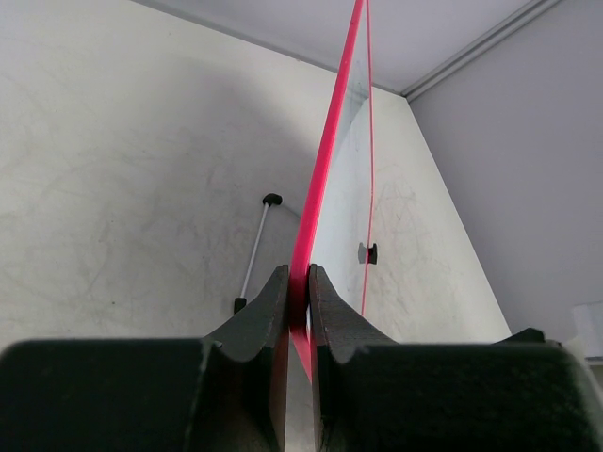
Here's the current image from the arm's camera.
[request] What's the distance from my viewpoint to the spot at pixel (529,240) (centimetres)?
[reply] around 81.0 centimetres
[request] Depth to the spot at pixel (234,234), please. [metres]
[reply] around 0.368 metres
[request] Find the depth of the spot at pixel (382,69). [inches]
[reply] around 32.0 inches
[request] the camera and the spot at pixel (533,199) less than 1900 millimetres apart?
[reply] yes
